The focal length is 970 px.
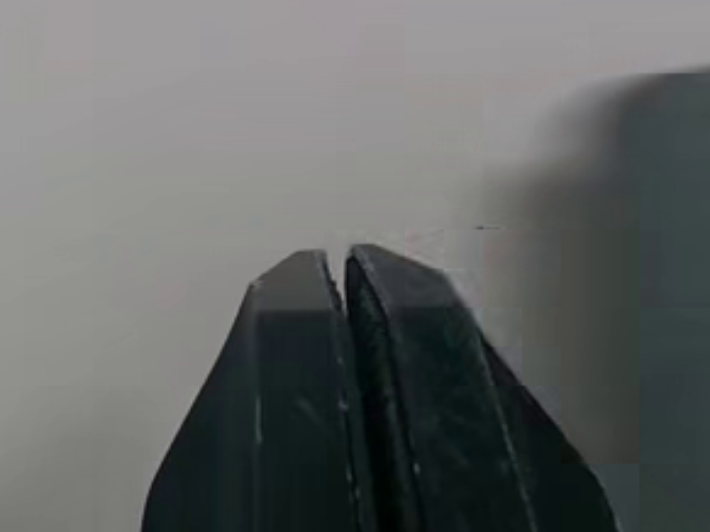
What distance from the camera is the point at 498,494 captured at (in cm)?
6.5

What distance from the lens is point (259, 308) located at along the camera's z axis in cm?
7.9

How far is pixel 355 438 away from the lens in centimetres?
6.9

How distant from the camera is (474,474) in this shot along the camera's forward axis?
0.066 meters

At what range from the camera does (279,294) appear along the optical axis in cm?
8.2
